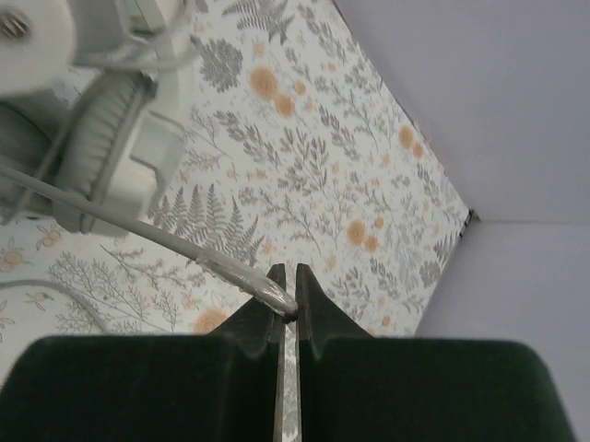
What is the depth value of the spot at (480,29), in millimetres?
Somewhere near 474mm.

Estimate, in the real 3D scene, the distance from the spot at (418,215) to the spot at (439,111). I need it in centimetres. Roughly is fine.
That's roughly 19cm.

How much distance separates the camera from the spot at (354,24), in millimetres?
The spot at (354,24) sits about 558mm away.

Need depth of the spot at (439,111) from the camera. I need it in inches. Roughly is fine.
Depth: 24in.

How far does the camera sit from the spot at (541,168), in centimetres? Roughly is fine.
Looks like 60cm.

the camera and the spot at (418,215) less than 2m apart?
yes

